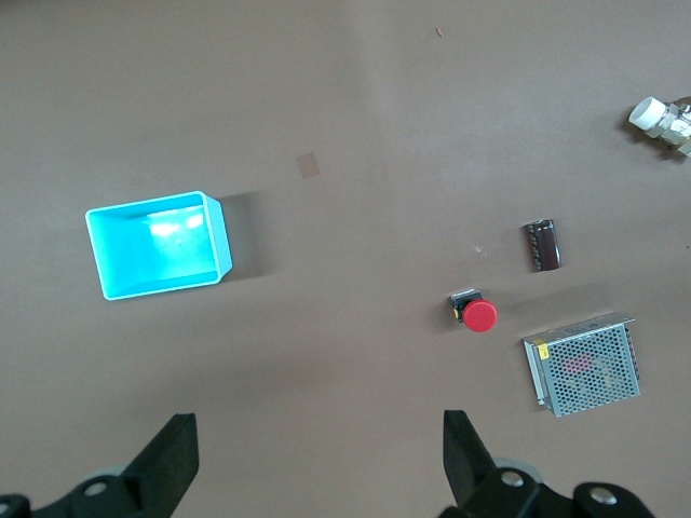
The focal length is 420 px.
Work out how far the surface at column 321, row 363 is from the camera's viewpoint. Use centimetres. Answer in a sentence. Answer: That's 56.8cm.
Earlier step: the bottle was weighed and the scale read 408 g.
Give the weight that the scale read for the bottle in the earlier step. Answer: 408 g
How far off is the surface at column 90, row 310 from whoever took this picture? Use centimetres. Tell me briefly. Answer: Roughly 56.8cm.
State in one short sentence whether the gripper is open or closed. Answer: The gripper is open.
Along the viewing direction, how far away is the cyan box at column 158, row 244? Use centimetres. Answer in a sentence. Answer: Its depth is about 55.7cm.
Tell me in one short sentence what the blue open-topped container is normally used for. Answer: It is normally used for holding or storing small items.
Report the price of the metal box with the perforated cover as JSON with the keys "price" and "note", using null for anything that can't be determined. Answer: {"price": null, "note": "The price can't be told from the photo."}
